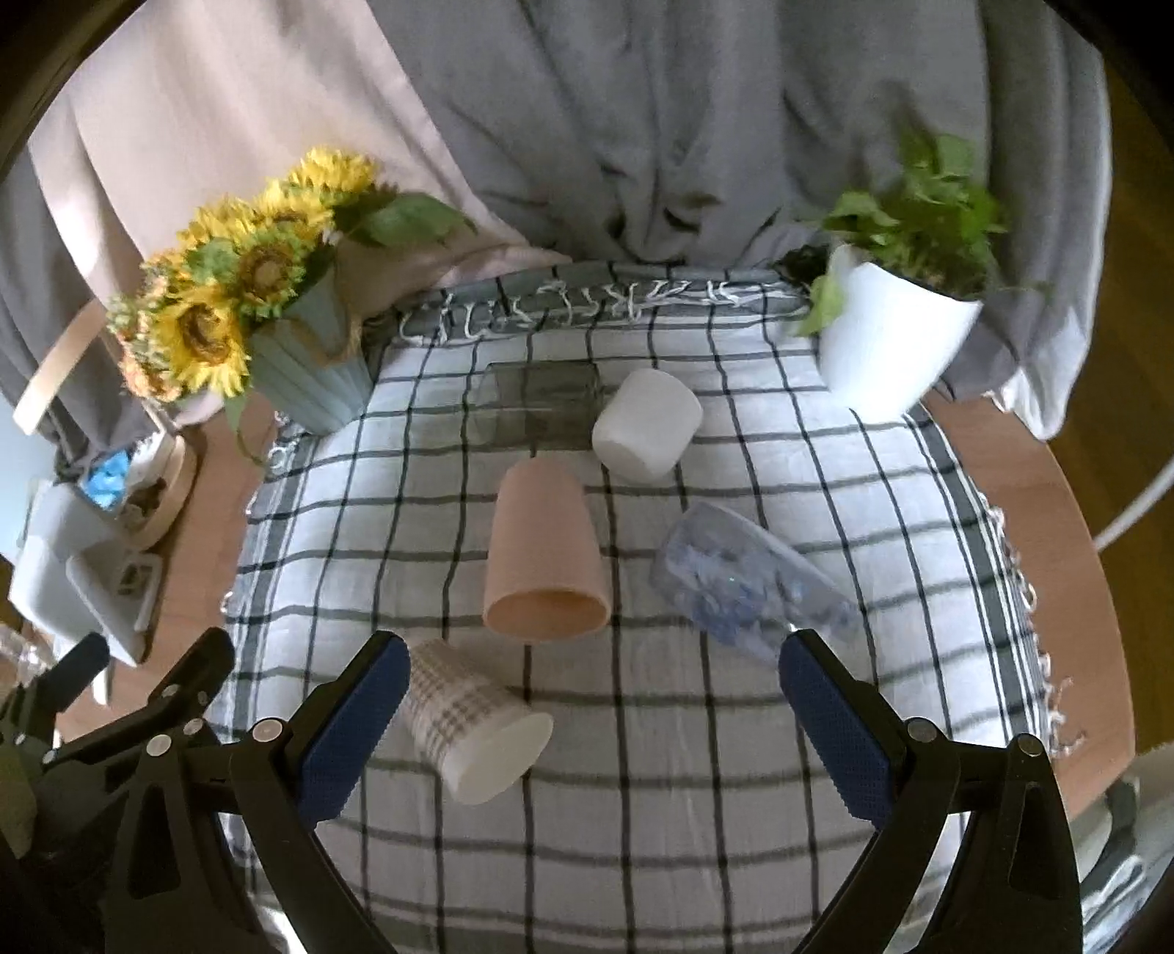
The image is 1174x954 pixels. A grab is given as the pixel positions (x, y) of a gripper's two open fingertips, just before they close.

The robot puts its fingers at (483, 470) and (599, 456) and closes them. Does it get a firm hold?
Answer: No

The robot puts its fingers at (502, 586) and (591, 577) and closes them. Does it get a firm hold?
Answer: No

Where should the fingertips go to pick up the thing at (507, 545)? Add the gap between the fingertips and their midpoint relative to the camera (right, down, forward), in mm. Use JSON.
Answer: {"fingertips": [[478, 544], [614, 535]], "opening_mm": 88, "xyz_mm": [-31, 22, 282]}

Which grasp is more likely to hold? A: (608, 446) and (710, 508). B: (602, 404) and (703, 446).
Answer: B

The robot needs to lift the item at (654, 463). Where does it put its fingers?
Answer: [[608, 395], [693, 454]]

